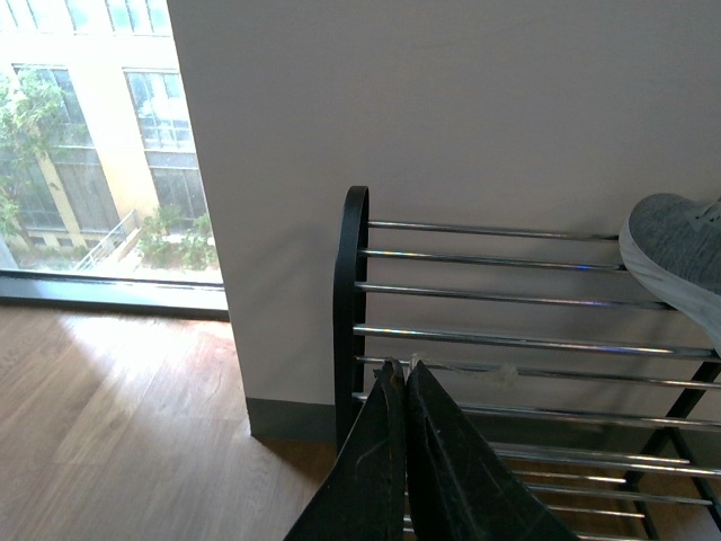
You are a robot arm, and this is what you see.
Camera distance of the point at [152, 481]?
The depth of the point at [152, 481] is 73.9 cm.

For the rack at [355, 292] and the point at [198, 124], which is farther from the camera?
Given the rack at [355, 292] and the point at [198, 124], the farther one from the lens is the point at [198, 124].

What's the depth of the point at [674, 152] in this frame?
Relative to the camera, the point at [674, 152] sits at a depth of 45.5 cm.

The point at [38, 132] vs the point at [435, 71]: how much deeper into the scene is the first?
Along the optical axis, the point at [38, 132] is offset behind the point at [435, 71] by 51.4 cm.

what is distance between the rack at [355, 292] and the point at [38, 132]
From the rack at [355, 292] to the point at [38, 132] it is 94.4 cm.

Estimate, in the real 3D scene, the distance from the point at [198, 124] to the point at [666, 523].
The point at [666, 523] lies at a distance from the point at [198, 124] of about 83.1 cm.

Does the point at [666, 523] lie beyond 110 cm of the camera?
no

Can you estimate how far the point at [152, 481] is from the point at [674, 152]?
The direct distance between the point at [674, 152] and the point at [152, 481] works out to 86.0 cm.

